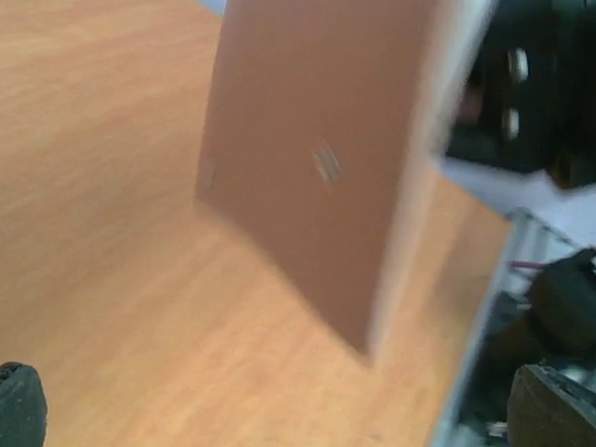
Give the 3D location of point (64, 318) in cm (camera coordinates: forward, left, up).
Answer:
(38.4, 17.2, -7.0)

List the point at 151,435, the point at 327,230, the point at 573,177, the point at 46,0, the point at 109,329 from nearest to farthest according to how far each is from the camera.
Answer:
the point at 327,230 → the point at 573,177 → the point at 151,435 → the point at 109,329 → the point at 46,0

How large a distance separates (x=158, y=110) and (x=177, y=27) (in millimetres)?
211

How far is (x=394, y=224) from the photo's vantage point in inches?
5.09

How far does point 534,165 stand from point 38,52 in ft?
1.879

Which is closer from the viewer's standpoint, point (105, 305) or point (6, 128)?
point (105, 305)

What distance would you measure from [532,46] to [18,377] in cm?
14.8

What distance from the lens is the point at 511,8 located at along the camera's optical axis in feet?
0.473

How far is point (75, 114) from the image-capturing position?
534mm

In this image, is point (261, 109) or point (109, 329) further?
point (109, 329)

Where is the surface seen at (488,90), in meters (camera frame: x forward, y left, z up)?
(0.169, -0.060, 0.042)

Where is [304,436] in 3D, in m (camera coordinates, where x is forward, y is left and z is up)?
(0.404, -0.005, -0.160)

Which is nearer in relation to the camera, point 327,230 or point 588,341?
point 327,230

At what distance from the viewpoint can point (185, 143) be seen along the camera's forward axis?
1.887 ft

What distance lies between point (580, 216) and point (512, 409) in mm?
753

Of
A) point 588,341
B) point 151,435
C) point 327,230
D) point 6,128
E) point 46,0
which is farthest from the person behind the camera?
point 46,0

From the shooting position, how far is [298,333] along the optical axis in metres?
0.467

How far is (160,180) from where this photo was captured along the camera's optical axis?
52.2cm

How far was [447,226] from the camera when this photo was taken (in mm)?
680

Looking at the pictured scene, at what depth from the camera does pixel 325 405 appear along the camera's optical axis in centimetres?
43.0

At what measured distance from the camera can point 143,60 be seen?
0.650 m

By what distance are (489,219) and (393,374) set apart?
339mm

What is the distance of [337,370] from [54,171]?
12.12 inches
